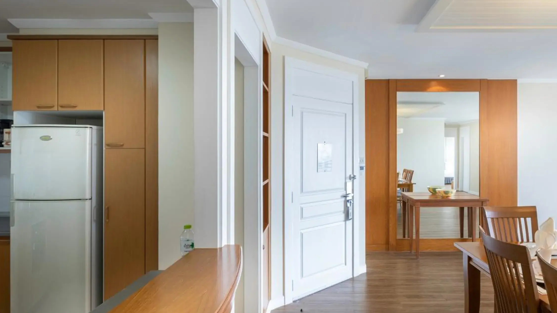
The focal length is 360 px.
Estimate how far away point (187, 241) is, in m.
1.88
